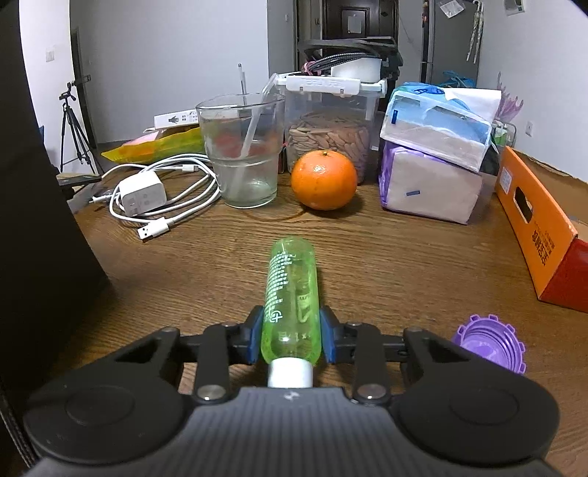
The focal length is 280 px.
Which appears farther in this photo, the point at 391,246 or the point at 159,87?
the point at 159,87

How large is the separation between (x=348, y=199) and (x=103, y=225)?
10.74 inches

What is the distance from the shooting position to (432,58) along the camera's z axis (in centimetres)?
192.8

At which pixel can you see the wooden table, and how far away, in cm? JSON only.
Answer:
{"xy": [386, 257], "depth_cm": 21.6}

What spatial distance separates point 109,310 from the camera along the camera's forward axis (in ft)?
0.571

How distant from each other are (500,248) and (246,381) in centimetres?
26.1

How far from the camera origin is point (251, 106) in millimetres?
213

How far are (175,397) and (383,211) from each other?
0.840 feet

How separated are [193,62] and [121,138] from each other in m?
1.517

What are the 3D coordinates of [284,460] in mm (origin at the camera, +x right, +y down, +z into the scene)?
(-1, 39, 39)

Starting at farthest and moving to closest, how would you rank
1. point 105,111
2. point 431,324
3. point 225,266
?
point 105,111 → point 225,266 → point 431,324

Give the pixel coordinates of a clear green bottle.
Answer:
[292,286]

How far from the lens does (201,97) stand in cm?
233.6

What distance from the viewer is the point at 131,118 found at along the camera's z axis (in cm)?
264.3

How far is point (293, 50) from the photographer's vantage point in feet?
8.482

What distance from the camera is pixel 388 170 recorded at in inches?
9.62

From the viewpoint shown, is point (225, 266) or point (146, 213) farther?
point (146, 213)

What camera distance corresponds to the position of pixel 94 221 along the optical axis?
0.891 ft

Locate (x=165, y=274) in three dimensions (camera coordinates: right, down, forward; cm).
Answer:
(-10.2, 2.4, 20.5)
